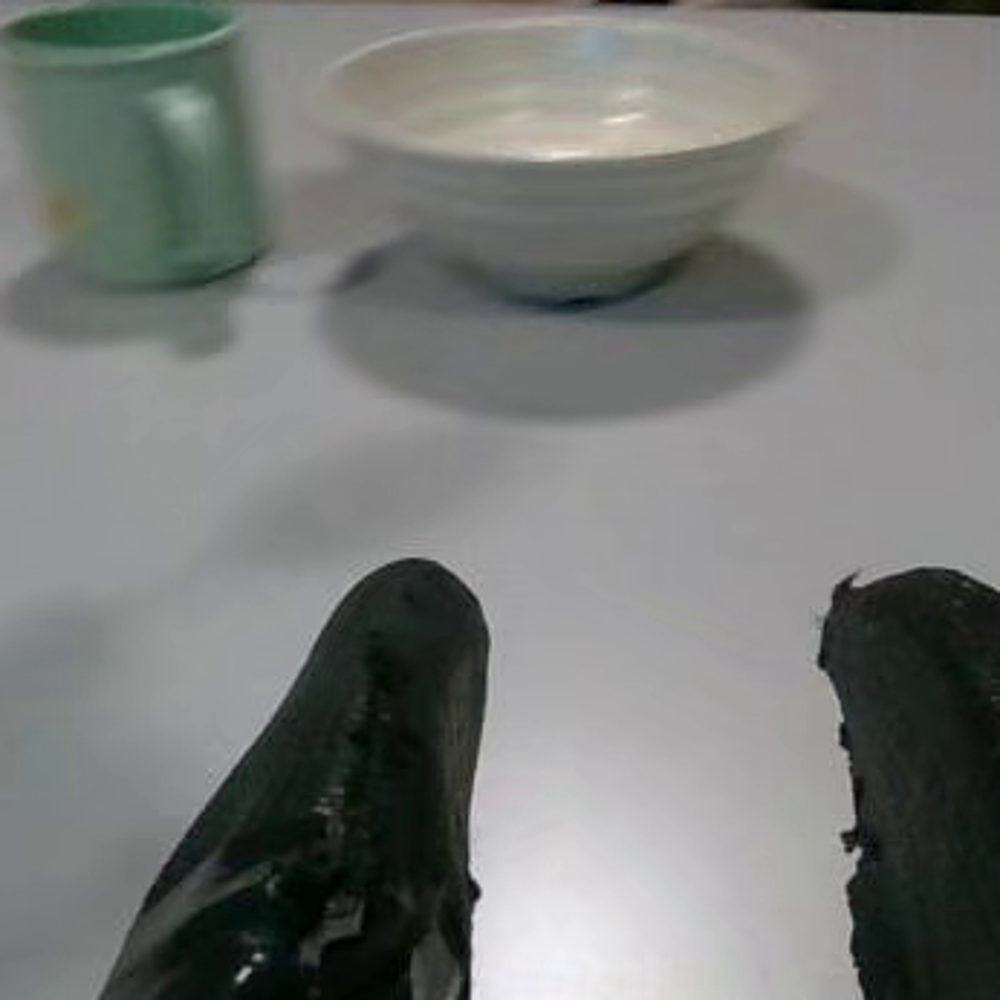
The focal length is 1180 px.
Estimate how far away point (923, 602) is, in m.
0.087
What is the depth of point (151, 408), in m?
0.345
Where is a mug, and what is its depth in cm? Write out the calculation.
Position in the image: (140, 134)
Opposite edges: (28, 159), (249, 127)
Size in pixels = √((249 - 28)² + (159 - 127)²) = 223 px
True size ≈ 7.1 cm
Depth = focal length · true size / size in pixels = 1180 · 7.1 / 223 = 37.6 cm
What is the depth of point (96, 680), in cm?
25.6
